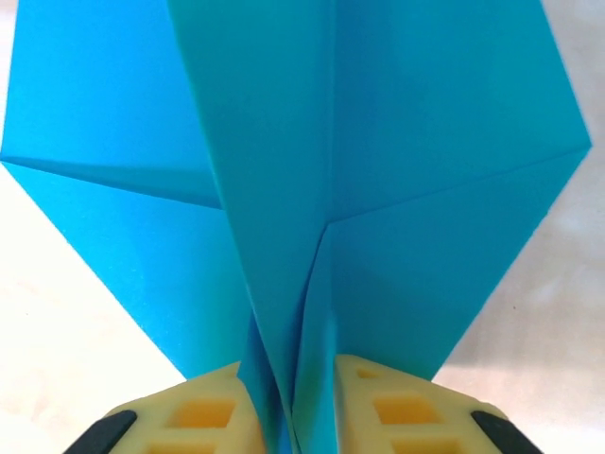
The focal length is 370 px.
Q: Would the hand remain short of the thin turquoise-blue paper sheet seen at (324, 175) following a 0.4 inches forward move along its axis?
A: yes
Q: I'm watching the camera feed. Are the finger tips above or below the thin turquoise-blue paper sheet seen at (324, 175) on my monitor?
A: below
